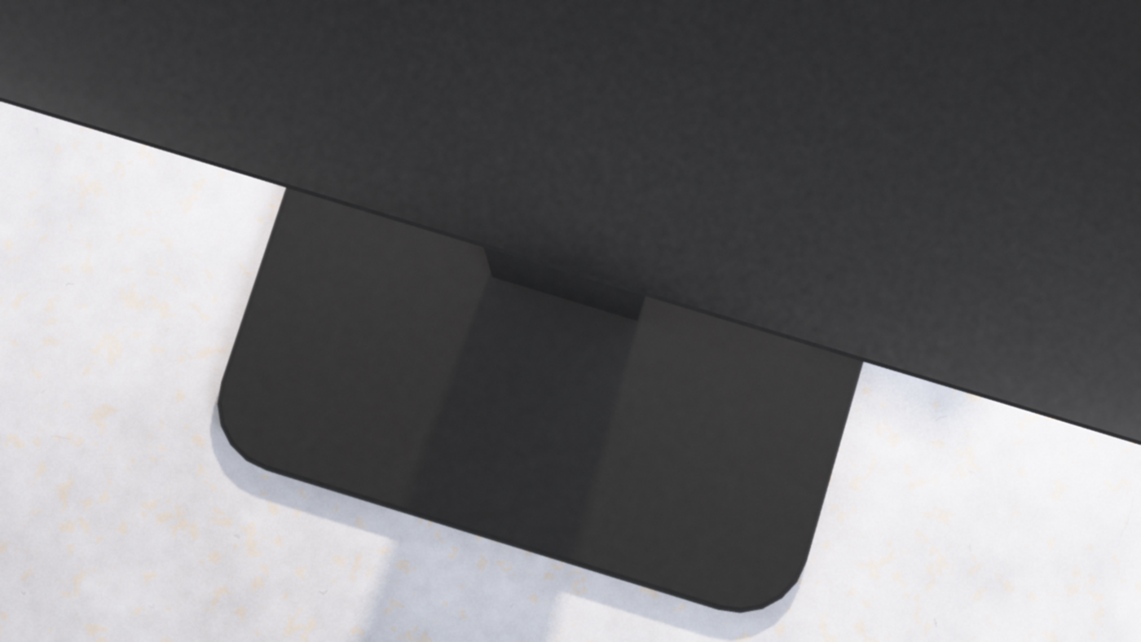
real distance the monitor at [651, 181] to pixel [389, 267]	28.7 centimeters
spatial distance pixel [777, 301] to pixel [721, 605]	20.0 centimeters
pixel [520, 311] camera distance	60.8 centimeters
Distance (pixel [767, 118], pixel [520, 311])	34.6 centimeters
